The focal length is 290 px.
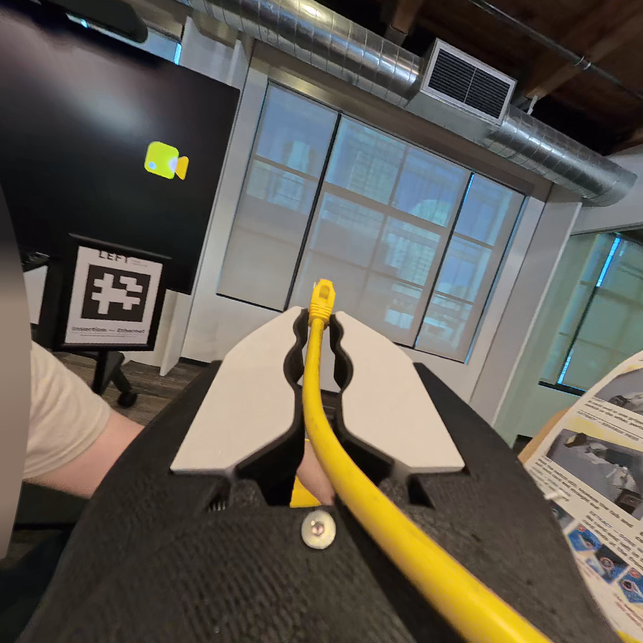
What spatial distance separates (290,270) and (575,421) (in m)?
2.77

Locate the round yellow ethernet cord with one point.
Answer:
(315, 375)

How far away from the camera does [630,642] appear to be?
230mm

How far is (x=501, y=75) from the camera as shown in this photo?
2108 mm

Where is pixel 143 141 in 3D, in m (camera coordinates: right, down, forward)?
(-0.794, -0.798, 1.307)

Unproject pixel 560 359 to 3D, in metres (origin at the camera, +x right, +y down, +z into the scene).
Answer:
(3.115, 0.501, 3.738)

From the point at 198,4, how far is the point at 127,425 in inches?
110.95

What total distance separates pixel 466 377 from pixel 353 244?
2.08 metres

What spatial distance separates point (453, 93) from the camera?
6.850ft

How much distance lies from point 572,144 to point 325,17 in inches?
85.99

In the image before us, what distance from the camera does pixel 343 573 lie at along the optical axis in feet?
0.14

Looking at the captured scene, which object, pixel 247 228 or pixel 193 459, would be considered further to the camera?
pixel 247 228

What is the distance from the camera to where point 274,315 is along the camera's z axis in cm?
301.2

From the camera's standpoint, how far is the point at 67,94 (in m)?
1.24

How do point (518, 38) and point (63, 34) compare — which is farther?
point (518, 38)

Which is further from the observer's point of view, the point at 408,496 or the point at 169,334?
the point at 169,334

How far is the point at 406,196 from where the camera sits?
10.179ft

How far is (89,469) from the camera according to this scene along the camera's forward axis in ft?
1.19
